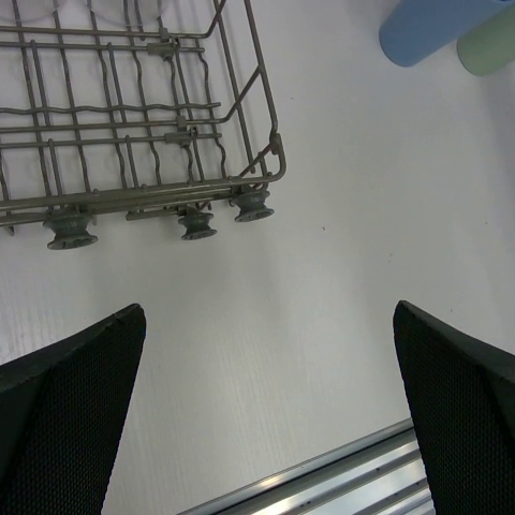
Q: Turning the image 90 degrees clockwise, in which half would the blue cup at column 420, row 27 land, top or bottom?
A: bottom
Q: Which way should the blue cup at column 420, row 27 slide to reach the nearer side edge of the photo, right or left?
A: right
